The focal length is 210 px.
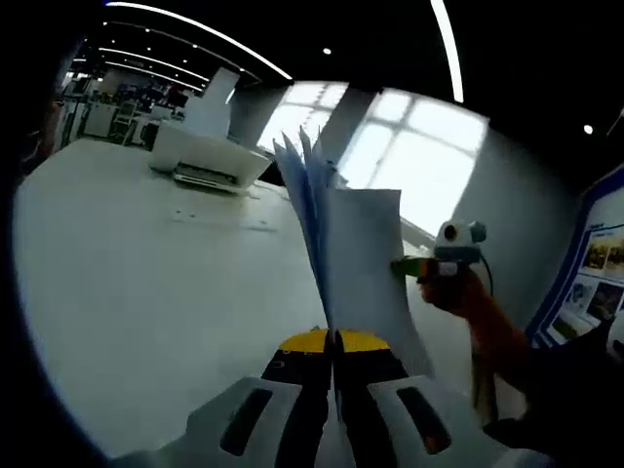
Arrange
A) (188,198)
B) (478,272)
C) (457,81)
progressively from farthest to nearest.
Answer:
(478,272) > (457,81) > (188,198)

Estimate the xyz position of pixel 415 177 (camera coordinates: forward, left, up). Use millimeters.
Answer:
(2350, -1069, 709)

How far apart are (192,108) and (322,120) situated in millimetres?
3030

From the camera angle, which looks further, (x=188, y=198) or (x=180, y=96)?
(x=180, y=96)

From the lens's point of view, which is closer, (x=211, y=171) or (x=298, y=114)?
(x=211, y=171)

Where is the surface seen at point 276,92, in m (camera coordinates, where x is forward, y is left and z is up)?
(4.037, 1.315, 3.488)

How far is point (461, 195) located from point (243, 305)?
8.249 feet

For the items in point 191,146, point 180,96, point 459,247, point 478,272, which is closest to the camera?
point 459,247

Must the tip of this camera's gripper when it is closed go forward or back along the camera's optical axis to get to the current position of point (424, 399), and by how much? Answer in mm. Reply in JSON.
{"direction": "back", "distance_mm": 78}

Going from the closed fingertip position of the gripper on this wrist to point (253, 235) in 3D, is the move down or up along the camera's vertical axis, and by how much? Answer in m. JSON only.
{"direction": "up", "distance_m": 0.049}

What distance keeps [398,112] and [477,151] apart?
4.111ft

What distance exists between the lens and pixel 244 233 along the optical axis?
0.411 metres

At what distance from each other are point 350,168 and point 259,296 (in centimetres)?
281.0

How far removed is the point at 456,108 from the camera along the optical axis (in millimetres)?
2043

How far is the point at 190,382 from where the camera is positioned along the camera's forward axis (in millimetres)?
104

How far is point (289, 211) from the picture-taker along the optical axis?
0.770 meters

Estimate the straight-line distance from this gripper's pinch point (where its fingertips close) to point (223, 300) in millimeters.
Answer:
160

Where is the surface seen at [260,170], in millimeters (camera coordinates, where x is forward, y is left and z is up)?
(694, 252, 235)

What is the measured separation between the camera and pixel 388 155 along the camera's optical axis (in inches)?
100.42

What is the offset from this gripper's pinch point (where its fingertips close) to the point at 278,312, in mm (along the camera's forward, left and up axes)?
(128, 66, -52)

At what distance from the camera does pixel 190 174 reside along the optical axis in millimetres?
522

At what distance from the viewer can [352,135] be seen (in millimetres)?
2841

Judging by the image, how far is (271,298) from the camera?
0.271 meters

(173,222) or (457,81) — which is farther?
(457,81)

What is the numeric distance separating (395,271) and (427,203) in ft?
7.585

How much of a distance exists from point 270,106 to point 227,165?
4.547 meters

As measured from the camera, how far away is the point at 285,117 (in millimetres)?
3727
